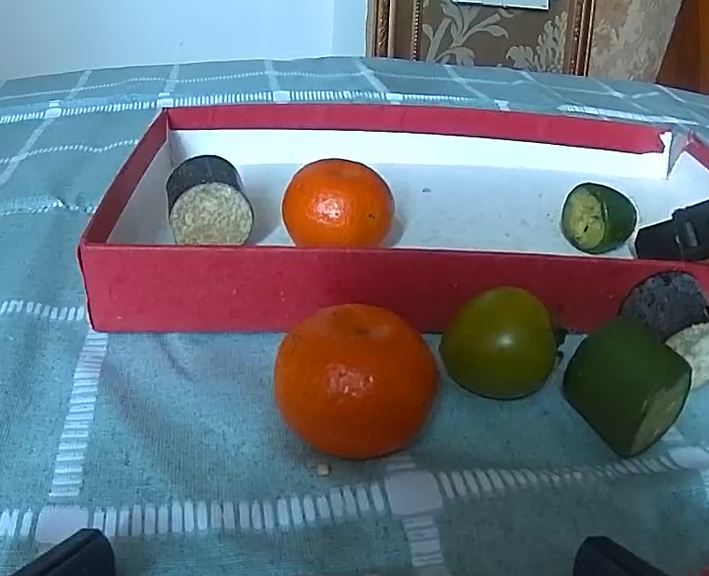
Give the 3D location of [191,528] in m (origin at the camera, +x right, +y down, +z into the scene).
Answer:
(-0.039, 0.057, 0.156)

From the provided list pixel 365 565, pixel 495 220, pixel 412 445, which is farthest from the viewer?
pixel 495 220

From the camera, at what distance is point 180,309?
0.225 metres

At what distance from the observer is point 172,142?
0.373m

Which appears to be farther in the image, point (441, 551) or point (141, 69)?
point (141, 69)

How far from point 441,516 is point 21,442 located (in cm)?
11.8

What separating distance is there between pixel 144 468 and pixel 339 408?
55 mm

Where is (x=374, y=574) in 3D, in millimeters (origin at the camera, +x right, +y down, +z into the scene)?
(5, 64, 147)

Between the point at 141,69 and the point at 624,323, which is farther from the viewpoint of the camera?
the point at 141,69

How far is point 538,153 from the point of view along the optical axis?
0.397 metres

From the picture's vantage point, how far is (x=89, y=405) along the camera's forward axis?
19.5cm

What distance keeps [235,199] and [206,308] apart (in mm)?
60

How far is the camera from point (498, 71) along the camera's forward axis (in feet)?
2.273

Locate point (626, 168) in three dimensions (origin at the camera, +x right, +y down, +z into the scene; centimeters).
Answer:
(16.7, -7.7, 40.4)

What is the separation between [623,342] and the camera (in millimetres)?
189

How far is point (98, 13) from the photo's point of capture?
805mm

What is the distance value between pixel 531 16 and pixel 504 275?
2.911 feet

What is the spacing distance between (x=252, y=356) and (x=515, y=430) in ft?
0.284

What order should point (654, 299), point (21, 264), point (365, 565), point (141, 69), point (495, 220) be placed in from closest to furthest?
point (365, 565)
point (654, 299)
point (21, 264)
point (495, 220)
point (141, 69)

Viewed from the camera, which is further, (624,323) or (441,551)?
(624,323)

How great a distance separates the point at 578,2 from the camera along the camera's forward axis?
39.57 inches

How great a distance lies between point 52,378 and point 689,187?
365 millimetres

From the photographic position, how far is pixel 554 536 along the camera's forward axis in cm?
15.9
